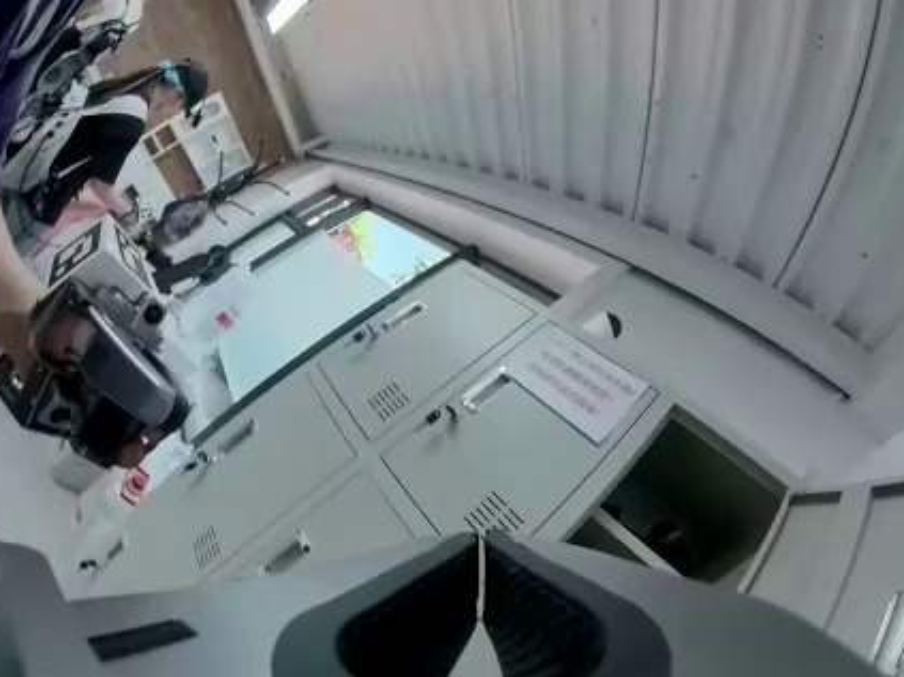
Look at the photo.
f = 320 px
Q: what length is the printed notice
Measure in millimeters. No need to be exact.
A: 247 millimeters
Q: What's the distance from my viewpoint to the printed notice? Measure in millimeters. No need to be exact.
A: 560 millimeters
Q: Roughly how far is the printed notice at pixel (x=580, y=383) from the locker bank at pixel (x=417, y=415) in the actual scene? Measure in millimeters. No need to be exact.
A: 294 millimeters
